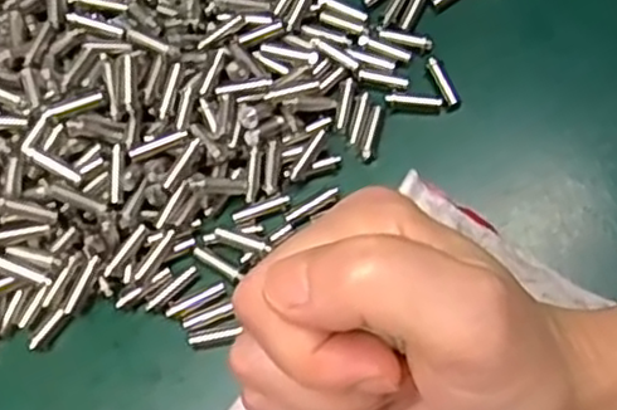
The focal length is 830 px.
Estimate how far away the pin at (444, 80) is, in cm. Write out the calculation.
Endpoints: (428, 56), (455, 108)
Real size ≈ 2.2 cm
Size in the image = √((455 - 428)² + (108 - 56)²) = 59 px
Depth = focal length × real size / size in the image = 830 × 2.2 / 59 = 30.9 cm
